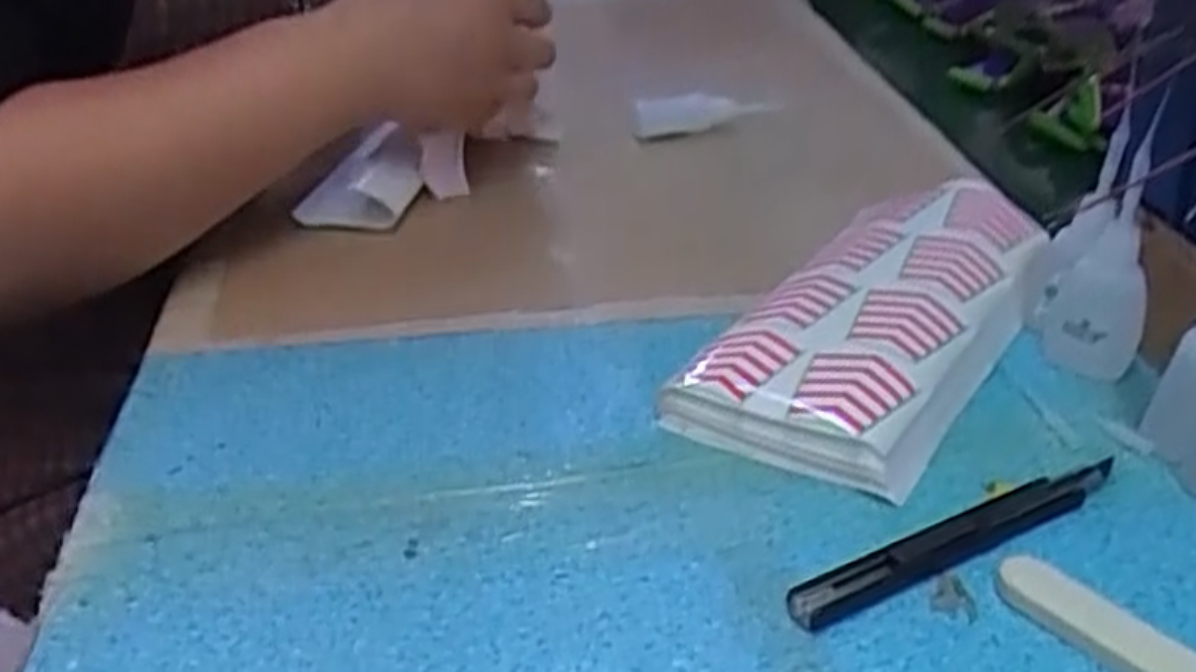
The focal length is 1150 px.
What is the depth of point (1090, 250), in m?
0.46
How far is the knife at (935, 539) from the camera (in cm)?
39.2
